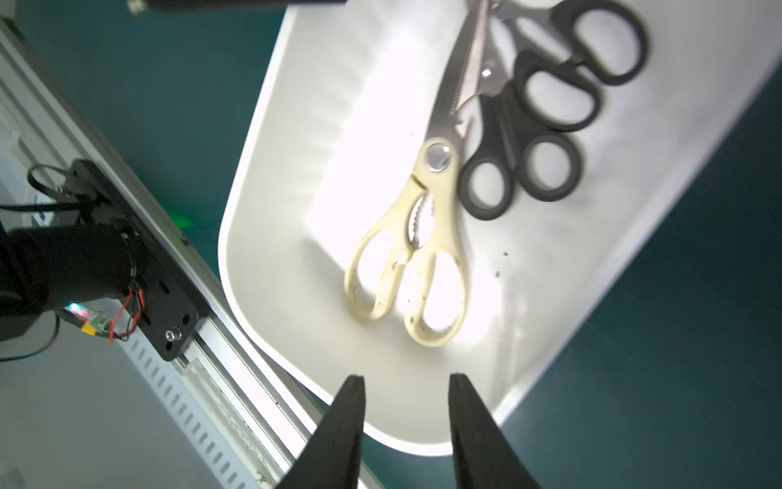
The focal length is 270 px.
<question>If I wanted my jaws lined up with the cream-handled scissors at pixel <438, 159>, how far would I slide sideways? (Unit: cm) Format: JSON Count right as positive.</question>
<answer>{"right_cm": 2.3}</answer>
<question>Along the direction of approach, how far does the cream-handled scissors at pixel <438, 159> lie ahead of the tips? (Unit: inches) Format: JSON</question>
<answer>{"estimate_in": 4.5}</answer>
